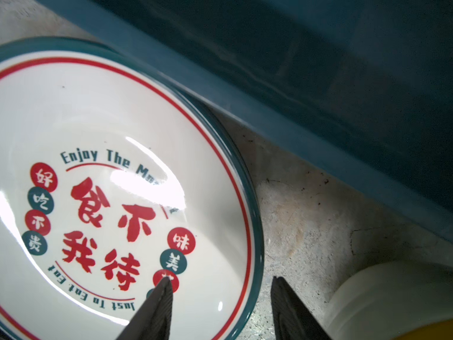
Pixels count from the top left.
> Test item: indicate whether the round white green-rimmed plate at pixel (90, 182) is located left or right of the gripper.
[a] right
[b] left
b
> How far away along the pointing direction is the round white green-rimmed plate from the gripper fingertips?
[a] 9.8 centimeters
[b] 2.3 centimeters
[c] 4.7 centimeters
c
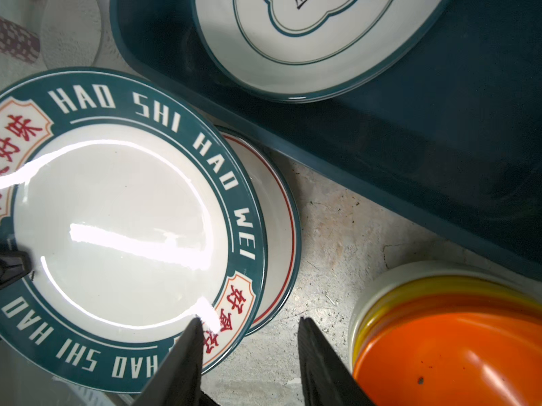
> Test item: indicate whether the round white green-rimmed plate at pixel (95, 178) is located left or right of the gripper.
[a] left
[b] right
a
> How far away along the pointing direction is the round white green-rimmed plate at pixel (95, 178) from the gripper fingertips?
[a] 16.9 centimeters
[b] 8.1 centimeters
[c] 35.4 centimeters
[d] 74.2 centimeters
b
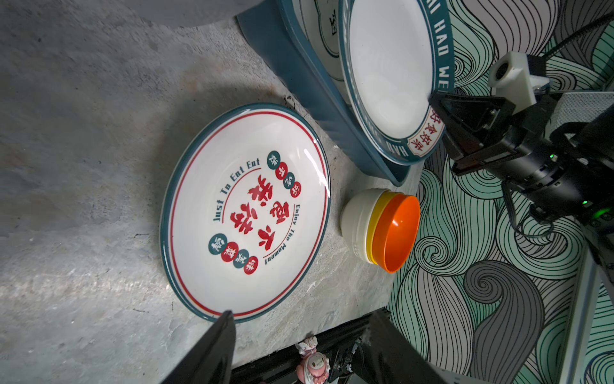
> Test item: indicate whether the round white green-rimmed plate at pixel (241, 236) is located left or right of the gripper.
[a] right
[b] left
b
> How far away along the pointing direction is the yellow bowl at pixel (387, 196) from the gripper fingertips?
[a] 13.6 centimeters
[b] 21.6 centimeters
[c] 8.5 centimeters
b
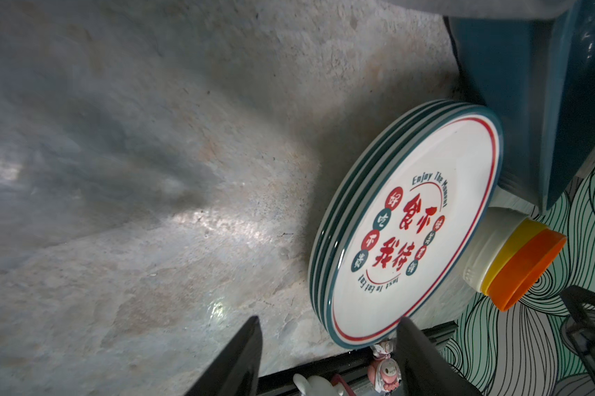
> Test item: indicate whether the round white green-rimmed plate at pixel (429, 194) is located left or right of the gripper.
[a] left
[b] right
b
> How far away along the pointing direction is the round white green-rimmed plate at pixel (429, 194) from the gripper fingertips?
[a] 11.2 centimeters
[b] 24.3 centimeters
a
